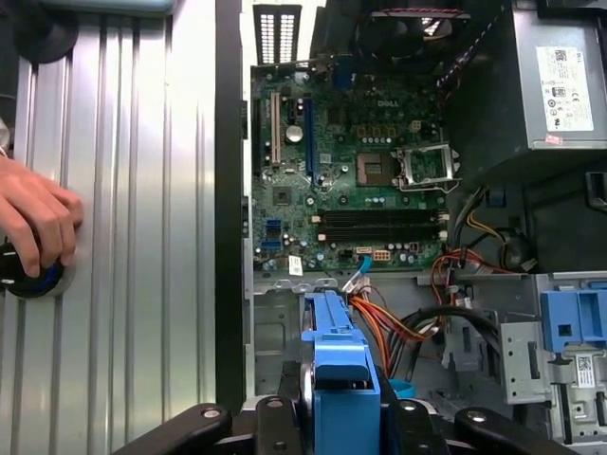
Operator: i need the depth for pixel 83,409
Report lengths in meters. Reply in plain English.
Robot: Roughly 0.408 metres from the viewpoint.
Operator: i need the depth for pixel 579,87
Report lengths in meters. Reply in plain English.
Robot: Roughly 0.326 metres from the viewpoint.
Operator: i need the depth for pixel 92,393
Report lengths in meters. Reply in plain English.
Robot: Roughly 0.412 metres from the viewpoint.
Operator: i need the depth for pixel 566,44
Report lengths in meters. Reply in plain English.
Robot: Roughly 0.331 metres from the viewpoint.
